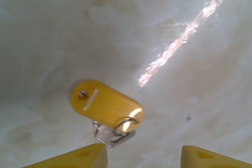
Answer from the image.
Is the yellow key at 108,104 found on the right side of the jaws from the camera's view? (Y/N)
N
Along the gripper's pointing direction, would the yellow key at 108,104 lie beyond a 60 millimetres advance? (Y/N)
N
